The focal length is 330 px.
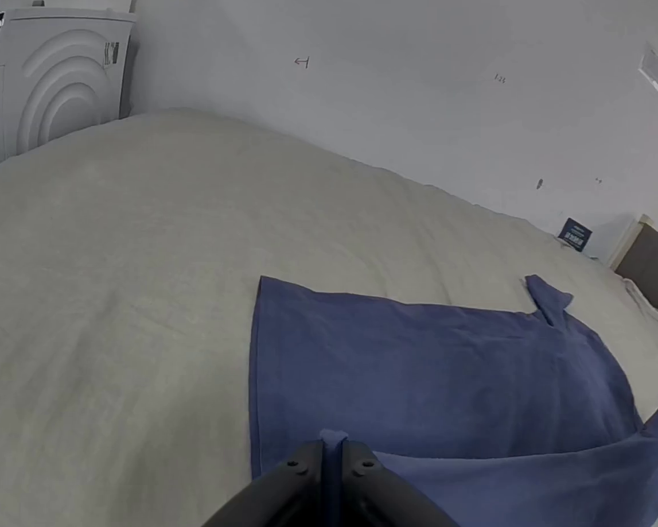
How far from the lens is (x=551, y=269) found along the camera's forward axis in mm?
752

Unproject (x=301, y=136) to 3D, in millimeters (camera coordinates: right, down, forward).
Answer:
(-96, -446, 1095)

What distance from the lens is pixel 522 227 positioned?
1035 mm

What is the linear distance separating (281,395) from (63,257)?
281mm

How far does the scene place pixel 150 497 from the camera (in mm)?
145

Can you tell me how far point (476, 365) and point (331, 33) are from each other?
3.484ft

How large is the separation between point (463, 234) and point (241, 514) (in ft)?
2.433

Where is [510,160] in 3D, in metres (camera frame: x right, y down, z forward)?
(0.674, -0.405, 1.076)

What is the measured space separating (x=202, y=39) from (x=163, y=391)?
1.179 metres

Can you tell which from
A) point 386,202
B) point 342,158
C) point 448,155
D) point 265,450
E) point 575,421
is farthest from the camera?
point 448,155

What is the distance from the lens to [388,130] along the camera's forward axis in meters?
1.066

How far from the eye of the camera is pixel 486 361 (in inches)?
13.33

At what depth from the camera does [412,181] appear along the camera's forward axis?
1009 millimetres

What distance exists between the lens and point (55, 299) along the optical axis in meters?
0.236

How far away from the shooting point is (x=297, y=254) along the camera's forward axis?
1.357 feet

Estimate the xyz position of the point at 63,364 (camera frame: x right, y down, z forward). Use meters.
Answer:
(-0.210, 0.072, 0.192)

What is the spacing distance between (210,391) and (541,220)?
1398 millimetres

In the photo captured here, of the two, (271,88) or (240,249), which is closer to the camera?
(240,249)

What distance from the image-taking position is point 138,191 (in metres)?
0.433

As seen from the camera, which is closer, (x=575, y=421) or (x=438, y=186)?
(x=575, y=421)

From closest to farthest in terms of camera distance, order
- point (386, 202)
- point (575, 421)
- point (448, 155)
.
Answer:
point (575, 421) < point (386, 202) < point (448, 155)

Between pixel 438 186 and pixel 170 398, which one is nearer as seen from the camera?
pixel 170 398

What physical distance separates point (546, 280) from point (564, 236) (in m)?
0.763
